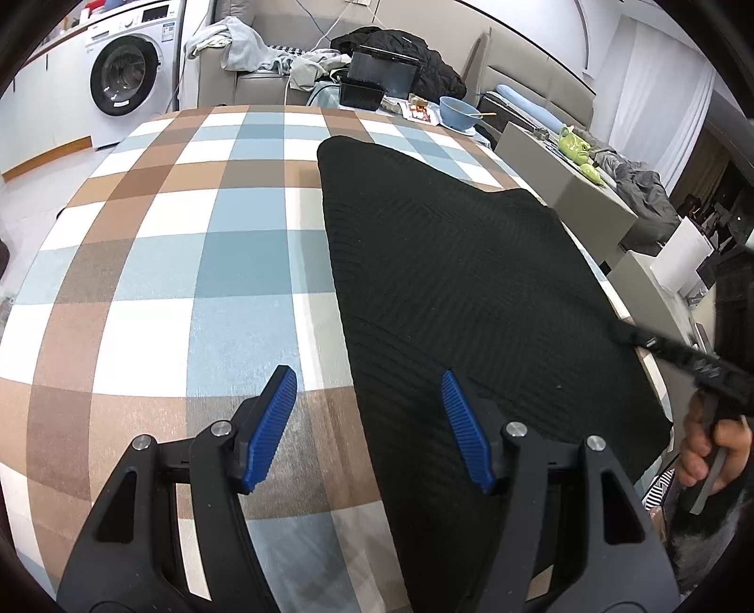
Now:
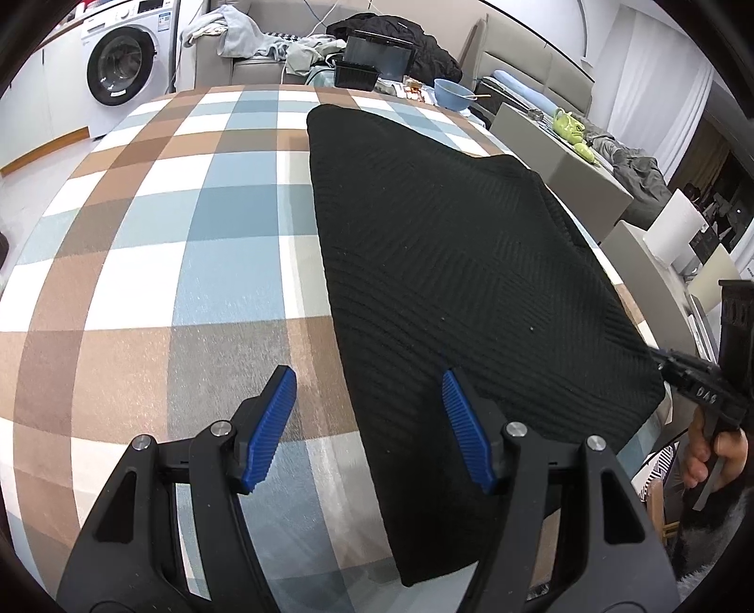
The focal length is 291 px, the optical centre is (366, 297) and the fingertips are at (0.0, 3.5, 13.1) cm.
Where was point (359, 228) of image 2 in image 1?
[379, 294]
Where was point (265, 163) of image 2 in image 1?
[273, 202]
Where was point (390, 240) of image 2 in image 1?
[412, 307]
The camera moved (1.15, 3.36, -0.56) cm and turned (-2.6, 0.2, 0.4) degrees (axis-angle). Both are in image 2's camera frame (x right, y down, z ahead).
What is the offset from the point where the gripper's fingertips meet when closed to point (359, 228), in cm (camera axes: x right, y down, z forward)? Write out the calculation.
In image 1: (379, 294)
Lens distortion: small
Without the rotation = (379, 294) rotated by (2.6, -0.2, -0.4) degrees = (378, 281)
Disparity in y = 281 - 228 = 53 px
Pixels from centre = 281 - 297 = -16 px
Depth = (focal length * move down - pixels from centre * move ahead) / disparity = (291 * 3.36 - (-16) * (-0.56)) / 53 = (977.76 - 8.96) / 53 = 968.8 / 53 = 18.3 cm
Right of the camera ≈ -0.4 cm
Down from the camera ≈ -4.5 cm
Offset = (right, down, depth) - fingertips = (-0.4, -4.5, 18.3) - (0.0, 3.5, 13.1) = (-0.4, -8.0, 5.2) cm
Between the fingers? no
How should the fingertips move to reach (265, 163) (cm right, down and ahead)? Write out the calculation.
In image 1: (273, 202)
Lens distortion: too large to triangulate
Depth ≈ 25.6 cm
Right of the camera ≈ -10.1 cm
Down from the camera ≈ -13.4 cm
Offset = (right, down, depth) - fingertips = (-10.1, -13.4, 25.6) - (0.0, 3.5, 13.1) = (-10.1, -16.9, 12.5) cm
Between the fingers? no
